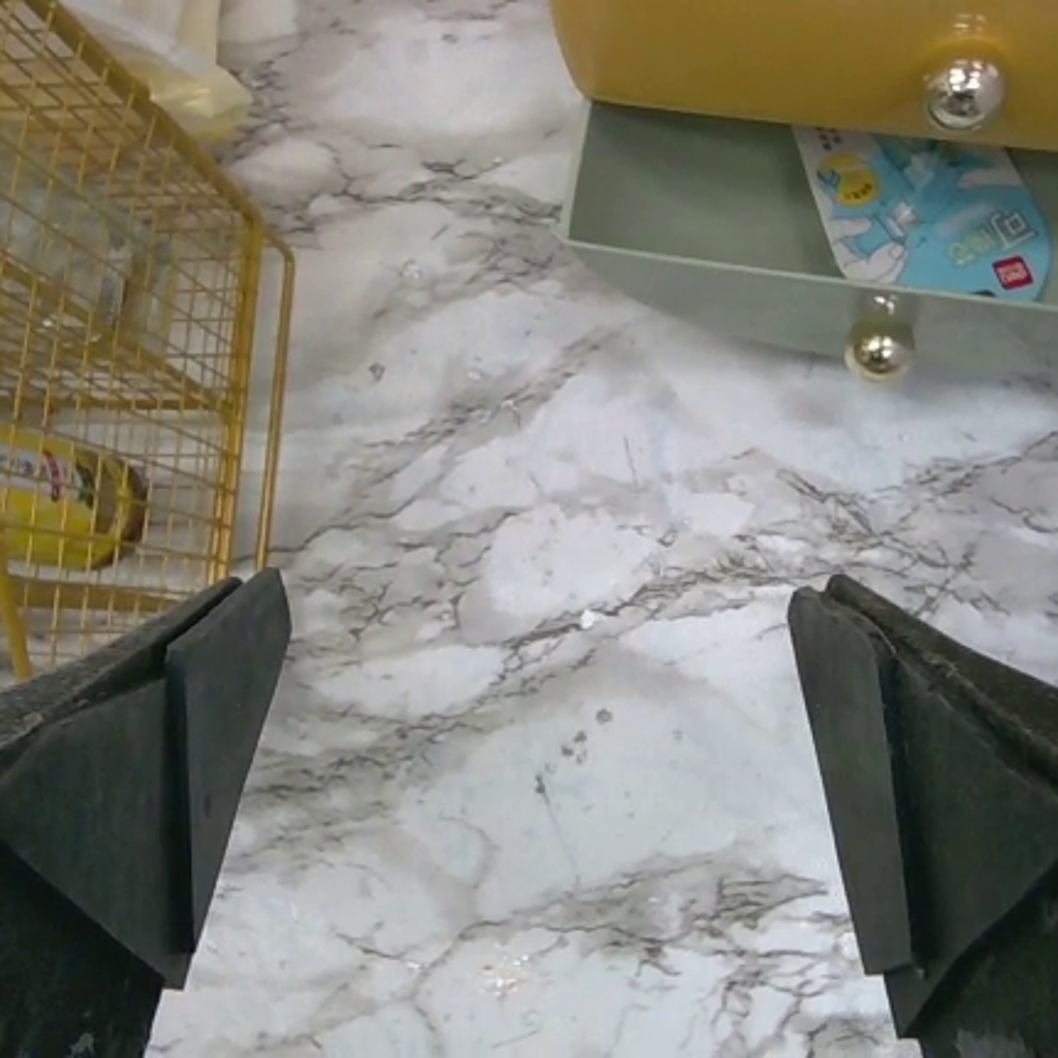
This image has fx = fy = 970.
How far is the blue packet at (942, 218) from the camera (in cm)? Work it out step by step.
True span: about 8.6 cm
Endpoints: (815, 205), (1050, 230)
Span in pixels = sqrt((1050 - 815)^2 + (230 - 205)^2) = 236 px
Depth = focal length * true span / span in pixels = 970 * 8.6 / 236 = 35.3 cm
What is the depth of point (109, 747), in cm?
9.5
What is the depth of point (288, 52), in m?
0.43
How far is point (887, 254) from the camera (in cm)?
34.0
